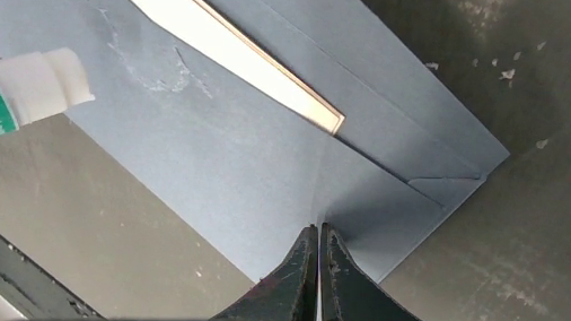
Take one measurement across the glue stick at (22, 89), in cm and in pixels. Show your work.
Real size ≈ 1.7 cm
Edge pixels: (12, 57), (32, 121)
Size in the image = √((32 − 12)² + (121 − 57)²) = 67 px
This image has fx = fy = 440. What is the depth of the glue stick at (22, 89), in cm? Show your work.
Distance = focal length × real size ÷ size in the image = 440 × 1.7 ÷ 67 = 11.2 cm
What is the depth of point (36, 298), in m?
0.39
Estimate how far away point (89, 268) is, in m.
0.29
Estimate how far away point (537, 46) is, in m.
0.09
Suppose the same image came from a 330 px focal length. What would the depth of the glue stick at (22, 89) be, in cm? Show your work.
Distance = focal length × real size ÷ size in the image = 330 × 1.7 ÷ 67 = 8.4 cm
